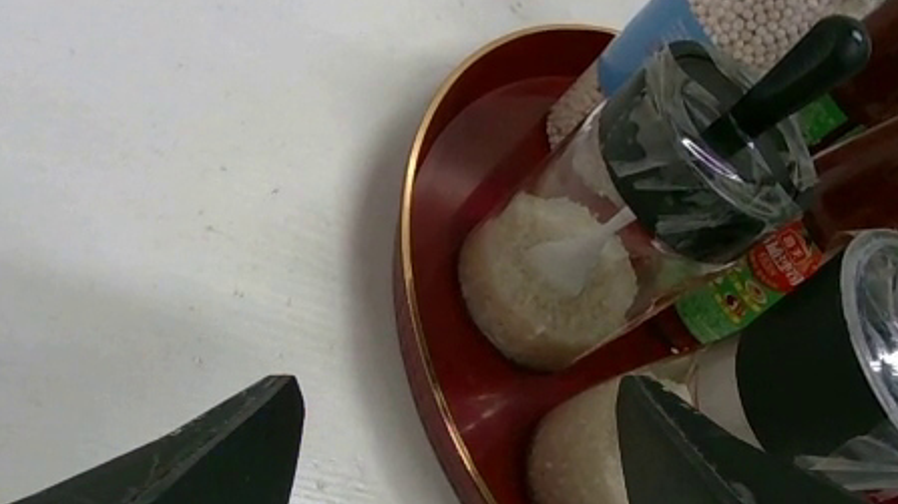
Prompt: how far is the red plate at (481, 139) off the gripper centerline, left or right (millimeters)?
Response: 5 millimetres to the right

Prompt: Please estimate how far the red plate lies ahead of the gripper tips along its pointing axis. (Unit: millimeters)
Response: Approx. 178 millimetres

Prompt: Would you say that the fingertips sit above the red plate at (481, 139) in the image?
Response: No

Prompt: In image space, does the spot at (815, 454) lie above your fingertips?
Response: No

